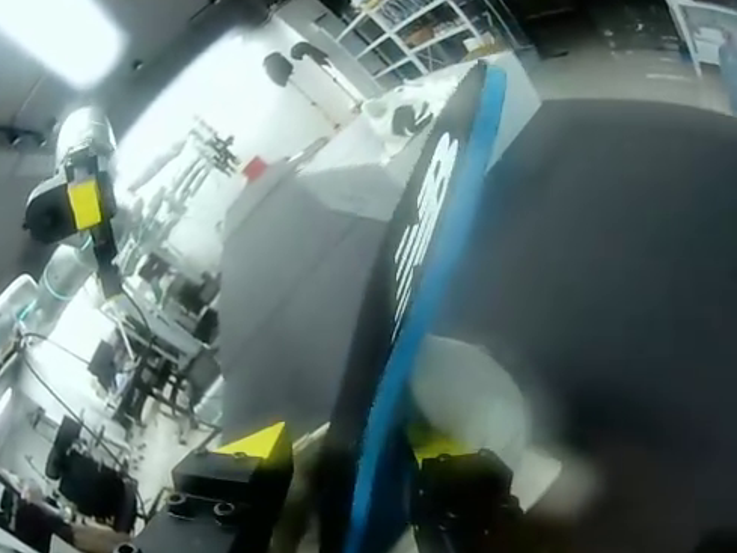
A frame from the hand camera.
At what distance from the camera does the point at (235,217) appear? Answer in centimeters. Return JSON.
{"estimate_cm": 201.9}
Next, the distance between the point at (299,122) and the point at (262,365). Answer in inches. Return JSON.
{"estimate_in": 179.4}
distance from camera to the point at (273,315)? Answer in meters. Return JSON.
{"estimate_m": 0.515}
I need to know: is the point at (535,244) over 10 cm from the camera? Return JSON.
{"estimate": true}
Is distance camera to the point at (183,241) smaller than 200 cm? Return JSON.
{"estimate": false}
